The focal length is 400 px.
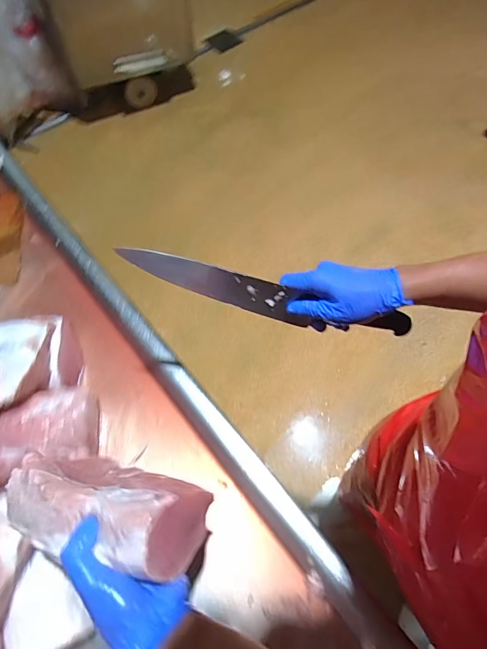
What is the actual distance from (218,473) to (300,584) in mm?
169

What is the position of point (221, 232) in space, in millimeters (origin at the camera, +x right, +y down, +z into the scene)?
(-108, -466, 1979)

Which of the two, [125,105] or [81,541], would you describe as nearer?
[81,541]

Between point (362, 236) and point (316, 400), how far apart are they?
76.9 centimetres

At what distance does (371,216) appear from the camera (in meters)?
1.76

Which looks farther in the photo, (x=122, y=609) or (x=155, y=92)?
(x=155, y=92)

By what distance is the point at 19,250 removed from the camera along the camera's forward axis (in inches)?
30.51

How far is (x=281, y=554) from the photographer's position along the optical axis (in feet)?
1.77

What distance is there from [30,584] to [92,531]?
219 mm

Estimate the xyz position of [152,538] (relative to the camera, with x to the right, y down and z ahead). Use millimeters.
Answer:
(-71, 169, 337)

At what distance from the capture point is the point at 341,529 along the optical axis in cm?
128.3

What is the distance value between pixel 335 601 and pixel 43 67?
2.67 metres

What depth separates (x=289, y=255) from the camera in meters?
1.83

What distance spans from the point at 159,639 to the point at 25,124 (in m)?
2.71

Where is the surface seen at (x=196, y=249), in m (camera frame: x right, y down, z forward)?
(-0.228, -0.375, 1.962)

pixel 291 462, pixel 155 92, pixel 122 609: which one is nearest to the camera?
pixel 122 609

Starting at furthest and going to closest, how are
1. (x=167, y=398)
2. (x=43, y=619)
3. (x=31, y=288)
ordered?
(x=31, y=288)
(x=167, y=398)
(x=43, y=619)

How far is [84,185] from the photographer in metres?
1.93

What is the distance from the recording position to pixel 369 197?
1.77 m

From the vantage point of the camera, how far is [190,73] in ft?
7.84

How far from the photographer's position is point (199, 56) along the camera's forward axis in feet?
7.95

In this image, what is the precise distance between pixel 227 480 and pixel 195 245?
1529 mm
